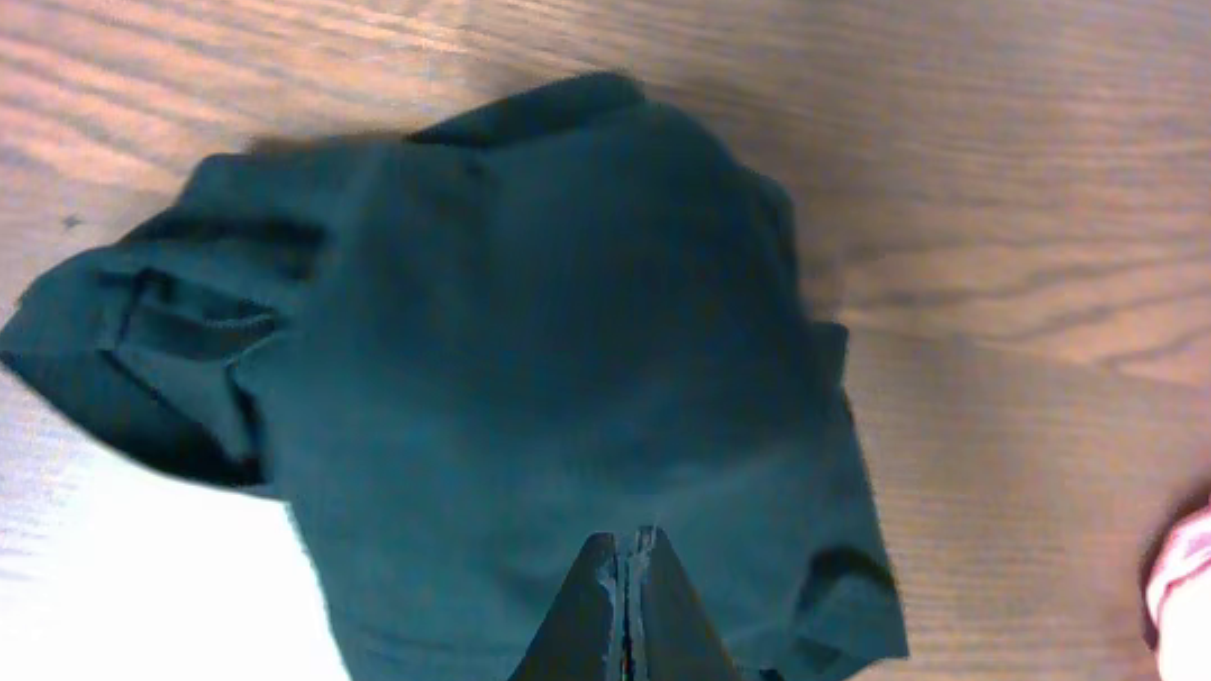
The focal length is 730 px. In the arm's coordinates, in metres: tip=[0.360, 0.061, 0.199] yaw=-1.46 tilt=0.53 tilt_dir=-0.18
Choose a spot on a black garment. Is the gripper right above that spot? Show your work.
Black garment: pixel (450, 333)
Where the gripper would land: (563, 474)
Error right in the picture ≈ -0.033 m
Error up in the picture ≈ 0.040 m
Picture right, in the arm's axes = (cos(yaw), sin(yaw)) = (cos(-1.46), sin(-1.46)) = (0.111, -0.994)
Picture up, in the arm's axes = (-sin(yaw), cos(yaw)) = (0.994, 0.111)
Move = error right * picture right + error up * picture up = -0.033 * (0.111, -0.994) + 0.040 * (0.994, 0.111) = (0.036, 0.037) m
Goal = tip + move = (0.360, 0.061) + (0.036, 0.037) = (0.396, 0.098) m
Length of the move = sqrt(0.036^2 + 0.037^2) = 0.052 m
Lined up (within 0.02 m)? 0.052 >= 0.02, so no
